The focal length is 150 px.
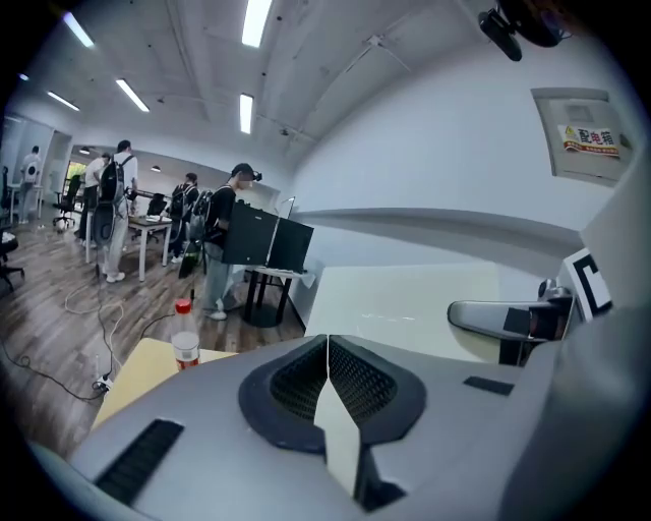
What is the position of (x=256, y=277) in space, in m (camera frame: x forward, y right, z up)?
(1.559, -0.747, -0.199)

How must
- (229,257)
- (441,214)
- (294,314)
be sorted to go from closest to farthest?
(441,214), (229,257), (294,314)

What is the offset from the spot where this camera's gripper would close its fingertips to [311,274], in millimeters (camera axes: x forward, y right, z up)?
(1558, -169, -116)

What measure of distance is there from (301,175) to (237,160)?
1.917m

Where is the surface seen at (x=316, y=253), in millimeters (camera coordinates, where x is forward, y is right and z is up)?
(1946, -122, 64)

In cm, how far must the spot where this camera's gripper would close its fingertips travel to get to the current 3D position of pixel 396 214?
104.4

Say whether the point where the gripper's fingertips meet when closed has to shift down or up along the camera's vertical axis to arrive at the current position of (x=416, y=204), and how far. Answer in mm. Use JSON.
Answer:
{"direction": "up", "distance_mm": 345}

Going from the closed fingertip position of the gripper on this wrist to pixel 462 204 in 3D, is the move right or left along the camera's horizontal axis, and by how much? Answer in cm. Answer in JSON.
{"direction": "right", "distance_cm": 57.8}

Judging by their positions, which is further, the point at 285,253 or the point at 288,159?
the point at 288,159

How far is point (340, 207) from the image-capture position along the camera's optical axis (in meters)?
1.393

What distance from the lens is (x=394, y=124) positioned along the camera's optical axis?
0.960 meters

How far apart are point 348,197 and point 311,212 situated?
0.934 meters

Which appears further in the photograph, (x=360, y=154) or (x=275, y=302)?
(x=275, y=302)

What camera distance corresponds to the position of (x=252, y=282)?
1.546m

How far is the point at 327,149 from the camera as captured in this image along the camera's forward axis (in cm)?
216.0

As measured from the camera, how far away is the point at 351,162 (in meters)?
1.416

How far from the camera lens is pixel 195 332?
10.44 inches

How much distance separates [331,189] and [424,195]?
116.6cm

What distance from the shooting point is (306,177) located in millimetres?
2691

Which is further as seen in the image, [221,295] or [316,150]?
[316,150]

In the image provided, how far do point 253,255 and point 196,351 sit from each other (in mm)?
1029

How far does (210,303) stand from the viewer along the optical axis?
4.418 ft

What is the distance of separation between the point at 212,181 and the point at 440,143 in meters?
5.029

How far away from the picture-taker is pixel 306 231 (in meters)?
1.458

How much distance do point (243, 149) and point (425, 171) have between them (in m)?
4.423

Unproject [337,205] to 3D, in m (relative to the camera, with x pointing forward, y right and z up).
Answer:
(1.444, 0.105, 0.525)

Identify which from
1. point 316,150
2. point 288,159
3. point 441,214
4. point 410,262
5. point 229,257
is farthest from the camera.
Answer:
point 288,159
